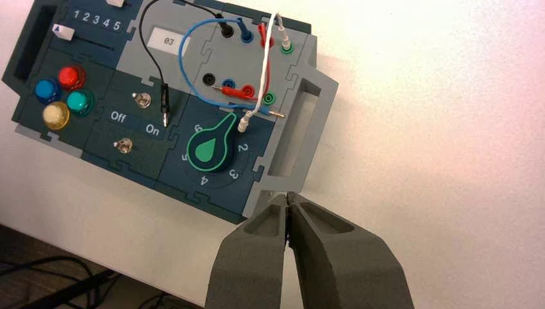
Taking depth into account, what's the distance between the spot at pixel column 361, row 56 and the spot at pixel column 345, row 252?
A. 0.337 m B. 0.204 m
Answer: A.
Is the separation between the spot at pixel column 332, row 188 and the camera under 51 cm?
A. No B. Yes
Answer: B.
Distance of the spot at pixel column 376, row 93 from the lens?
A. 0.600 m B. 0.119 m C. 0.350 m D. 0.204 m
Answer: C.
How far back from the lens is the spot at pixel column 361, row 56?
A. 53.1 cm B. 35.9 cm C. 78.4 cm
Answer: B.
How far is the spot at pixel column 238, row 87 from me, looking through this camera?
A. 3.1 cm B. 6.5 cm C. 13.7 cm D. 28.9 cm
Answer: D.
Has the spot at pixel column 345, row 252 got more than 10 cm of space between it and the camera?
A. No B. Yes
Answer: A.
